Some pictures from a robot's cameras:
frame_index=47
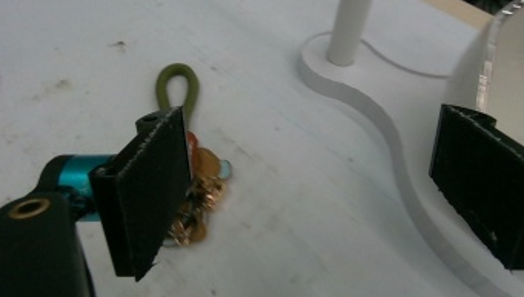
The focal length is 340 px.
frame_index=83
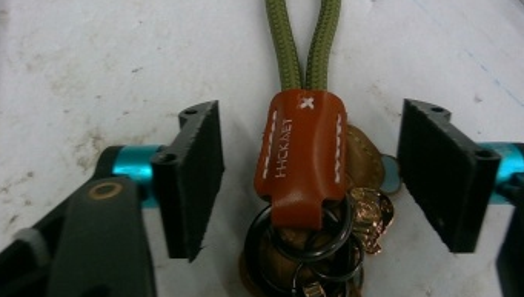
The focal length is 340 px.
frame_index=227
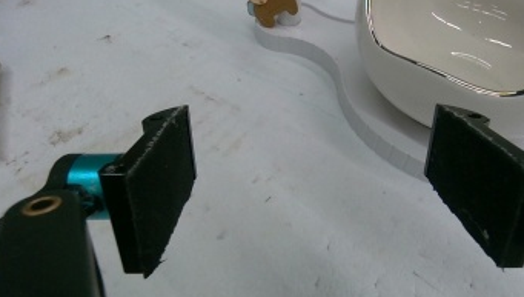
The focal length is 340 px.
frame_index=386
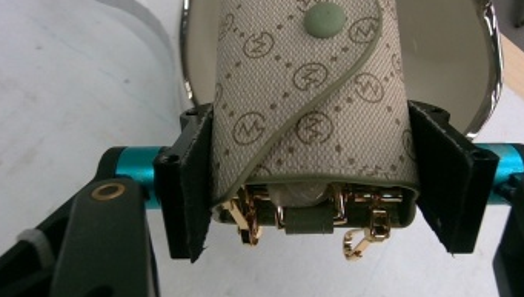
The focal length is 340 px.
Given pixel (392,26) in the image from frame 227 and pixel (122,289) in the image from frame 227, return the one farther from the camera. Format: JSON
{"value": "pixel (392,26) in the image from frame 227"}

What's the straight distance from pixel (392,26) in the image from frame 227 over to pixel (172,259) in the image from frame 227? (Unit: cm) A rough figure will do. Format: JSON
{"value_cm": 19}

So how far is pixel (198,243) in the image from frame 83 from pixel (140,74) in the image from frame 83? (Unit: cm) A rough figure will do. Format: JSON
{"value_cm": 6}

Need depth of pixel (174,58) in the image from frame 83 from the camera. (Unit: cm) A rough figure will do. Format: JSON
{"value_cm": 11}

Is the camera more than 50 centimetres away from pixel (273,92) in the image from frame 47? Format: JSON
{"value": false}

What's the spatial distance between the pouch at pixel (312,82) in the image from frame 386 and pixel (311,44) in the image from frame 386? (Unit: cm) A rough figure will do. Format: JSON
{"value_cm": 1}

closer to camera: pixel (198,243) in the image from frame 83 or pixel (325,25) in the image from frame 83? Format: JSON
{"value": "pixel (198,243) in the image from frame 83"}

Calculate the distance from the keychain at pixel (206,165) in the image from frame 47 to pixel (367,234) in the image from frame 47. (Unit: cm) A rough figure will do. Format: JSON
{"value_cm": 9}

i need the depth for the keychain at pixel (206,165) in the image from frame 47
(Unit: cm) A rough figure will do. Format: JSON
{"value_cm": 18}

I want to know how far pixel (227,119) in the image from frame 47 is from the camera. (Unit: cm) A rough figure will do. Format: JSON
{"value_cm": 21}

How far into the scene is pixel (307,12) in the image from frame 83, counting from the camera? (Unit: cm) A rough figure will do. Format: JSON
{"value_cm": 12}

